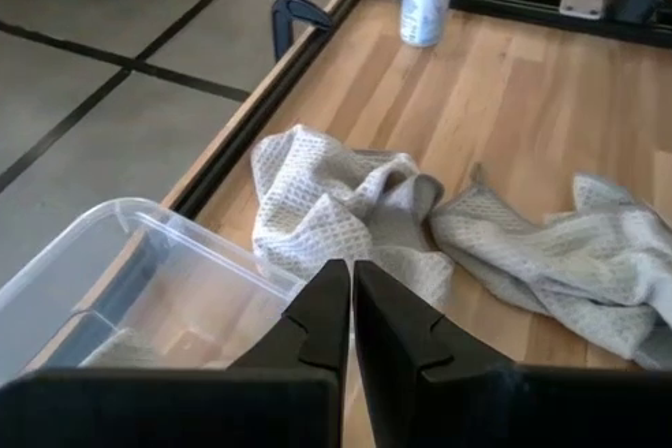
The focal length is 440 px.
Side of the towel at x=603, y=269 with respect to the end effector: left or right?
right
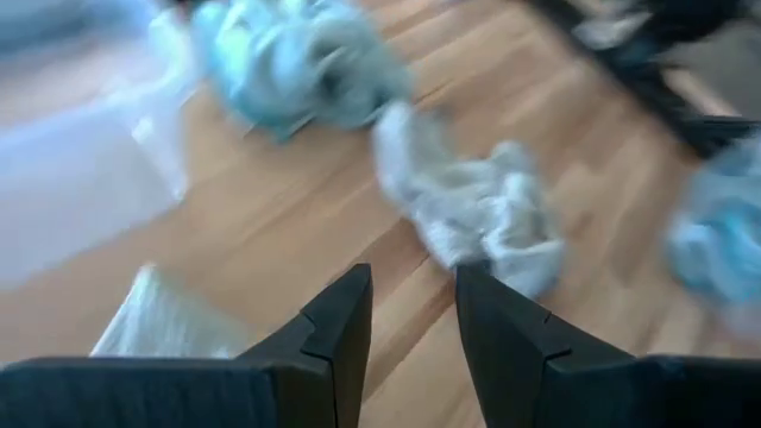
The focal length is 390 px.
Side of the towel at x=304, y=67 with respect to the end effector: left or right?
left
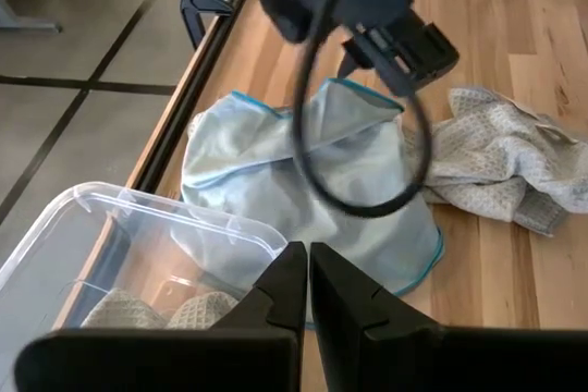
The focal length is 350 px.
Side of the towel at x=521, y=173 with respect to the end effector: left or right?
right
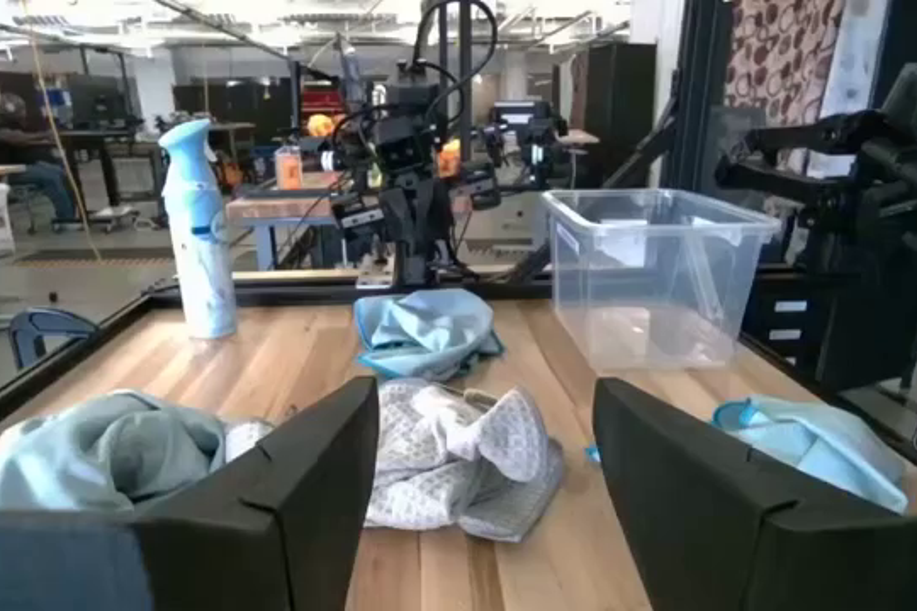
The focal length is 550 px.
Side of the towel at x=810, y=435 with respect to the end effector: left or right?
right
